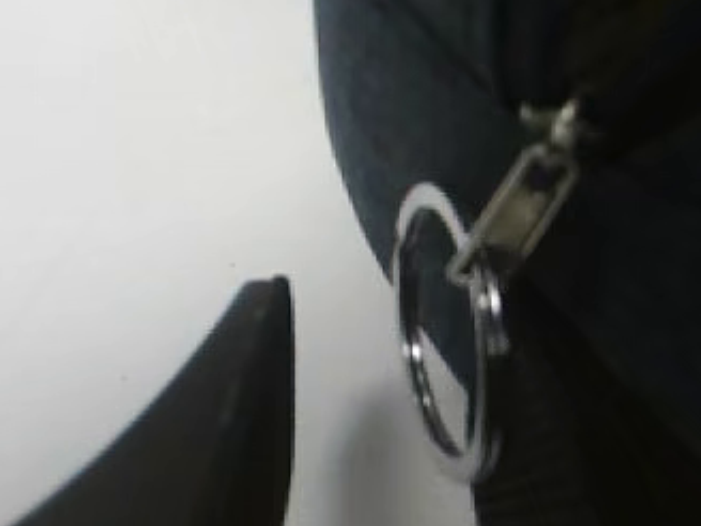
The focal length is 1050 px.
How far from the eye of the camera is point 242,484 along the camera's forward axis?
8.9cm

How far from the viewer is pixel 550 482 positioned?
0.084 metres

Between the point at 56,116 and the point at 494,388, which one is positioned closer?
the point at 494,388

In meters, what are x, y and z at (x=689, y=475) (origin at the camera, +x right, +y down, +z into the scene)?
(0.025, 0.016, 0.080)

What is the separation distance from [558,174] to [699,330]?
0.062 feet

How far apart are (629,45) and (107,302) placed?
0.126m

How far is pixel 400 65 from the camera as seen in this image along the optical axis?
0.096m

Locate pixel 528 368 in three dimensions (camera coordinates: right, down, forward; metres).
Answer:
(0.016, 0.009, 0.096)

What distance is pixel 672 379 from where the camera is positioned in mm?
95

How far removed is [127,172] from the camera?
0.192 metres

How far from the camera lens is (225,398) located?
0.300 ft

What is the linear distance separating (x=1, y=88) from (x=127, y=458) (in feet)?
0.457

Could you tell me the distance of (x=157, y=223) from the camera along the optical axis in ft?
0.609

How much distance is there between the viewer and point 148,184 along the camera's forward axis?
19.0 cm

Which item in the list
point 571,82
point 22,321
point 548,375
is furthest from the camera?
point 22,321

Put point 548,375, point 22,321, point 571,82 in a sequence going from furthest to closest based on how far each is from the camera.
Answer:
point 22,321 > point 548,375 > point 571,82

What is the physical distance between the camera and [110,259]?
18.2cm

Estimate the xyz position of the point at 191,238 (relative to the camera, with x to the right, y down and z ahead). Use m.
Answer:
(-0.028, -0.004, 0.184)

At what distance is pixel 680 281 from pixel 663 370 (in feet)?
0.042

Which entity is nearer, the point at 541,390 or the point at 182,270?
the point at 541,390

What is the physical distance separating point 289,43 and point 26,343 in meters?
0.076

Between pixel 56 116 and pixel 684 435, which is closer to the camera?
pixel 684 435
